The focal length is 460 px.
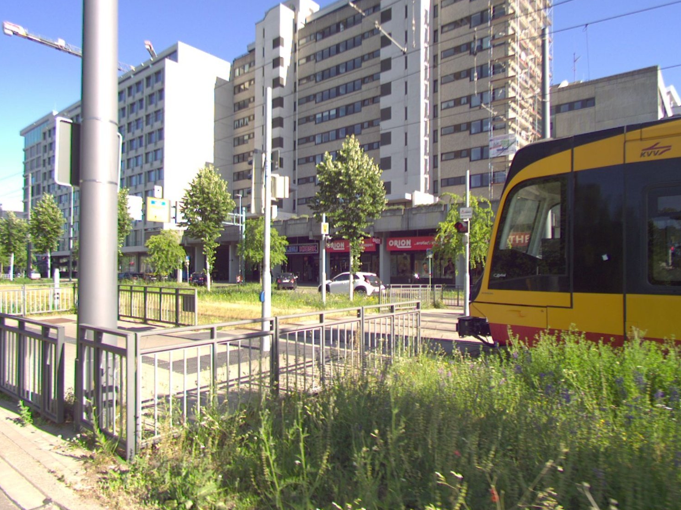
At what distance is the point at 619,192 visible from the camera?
5956 millimetres

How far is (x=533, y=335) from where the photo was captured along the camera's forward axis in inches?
256

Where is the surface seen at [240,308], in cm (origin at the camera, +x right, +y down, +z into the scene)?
(-384, 202, 1739)

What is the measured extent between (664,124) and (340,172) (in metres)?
14.0

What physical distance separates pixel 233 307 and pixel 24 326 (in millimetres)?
7193

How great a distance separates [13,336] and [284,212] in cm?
5446

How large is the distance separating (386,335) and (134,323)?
22.3 feet

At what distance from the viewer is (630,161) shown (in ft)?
19.2

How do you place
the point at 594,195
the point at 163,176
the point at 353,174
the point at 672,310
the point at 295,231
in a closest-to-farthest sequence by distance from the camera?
the point at 672,310 → the point at 594,195 → the point at 353,174 → the point at 295,231 → the point at 163,176

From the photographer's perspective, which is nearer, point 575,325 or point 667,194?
point 667,194

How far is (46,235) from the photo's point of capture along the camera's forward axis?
1428 inches

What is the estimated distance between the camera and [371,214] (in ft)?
63.1

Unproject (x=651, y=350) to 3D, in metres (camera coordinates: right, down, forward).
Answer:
(3.26, 0.97, 4.98)

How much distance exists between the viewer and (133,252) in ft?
226

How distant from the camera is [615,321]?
233 inches

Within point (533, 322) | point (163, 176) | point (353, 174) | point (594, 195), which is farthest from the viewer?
point (163, 176)

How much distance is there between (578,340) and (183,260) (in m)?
52.0

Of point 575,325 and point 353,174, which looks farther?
point 353,174

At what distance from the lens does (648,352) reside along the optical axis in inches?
209

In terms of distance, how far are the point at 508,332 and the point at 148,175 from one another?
6951 centimetres

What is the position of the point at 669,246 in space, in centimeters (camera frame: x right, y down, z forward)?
(393, -10, 569)

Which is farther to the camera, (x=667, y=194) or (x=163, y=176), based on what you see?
(x=163, y=176)

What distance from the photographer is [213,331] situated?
10.4 metres
